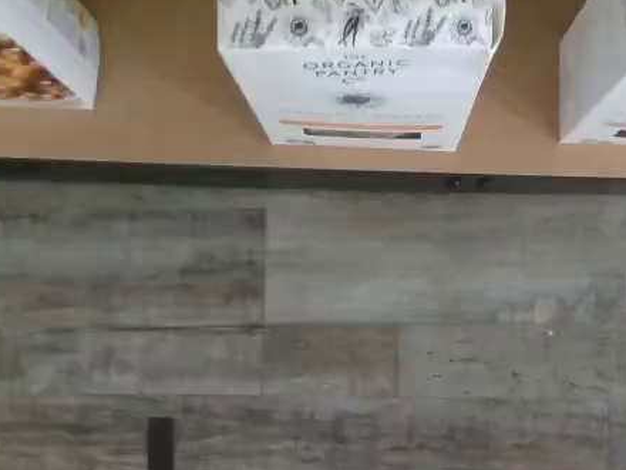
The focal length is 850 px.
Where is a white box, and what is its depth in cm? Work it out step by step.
Position in the image: (359, 39)
Edges: (218, 46), (497, 46)
Size in the image = 497 - 218 = 279 px
Physical size ≈ 12.1 cm
Distance from the camera = focal length * physical size / size in the image = 850 * 12.1 / 279 = 36.9 cm
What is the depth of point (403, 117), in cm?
47.2
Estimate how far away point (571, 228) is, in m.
0.62
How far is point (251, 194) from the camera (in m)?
0.63
